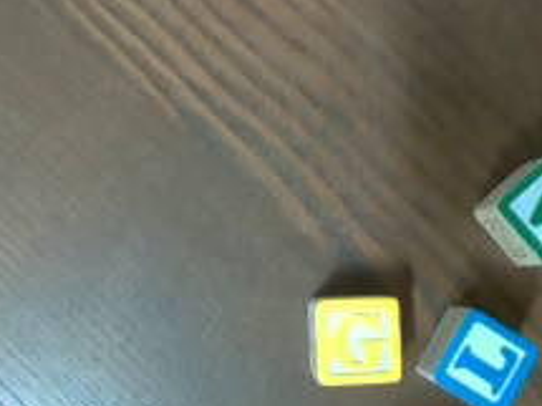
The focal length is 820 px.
[request] What's the z-distance of the spot at pixel 379,273 from the camera? Answer in meters. A rough figure will do. Digits only.
[reply] 0.32
[request] Camera distance of the spot at pixel 351,11? Answer in meters. A rough figure will do. Digits only.
[reply] 0.33
[request] Is it more than 0.1 metres from the camera to the spot at pixel 255,397? Reply YES or NO.
[reply] YES
[request] So how far away from us is the spot at pixel 165,137 in this picture? Answer in meters. A rough figure will do. Digits only.
[reply] 0.32
[request] If you measured straight from the spot at pixel 13,263 to the spot at pixel 351,11 with a ruler, what would you get? Answer in meters. A rough figure will do. Digits only.
[reply] 0.17
[request] Please tell me the depth of the spot at pixel 439,334 as seen from the camera. Answer in meters. A rough figure will do. Digits only.
[reply] 0.31
[request] Distance of the spot at pixel 437,21 from camera < 0.67 metres? Reply YES or NO.
[reply] YES
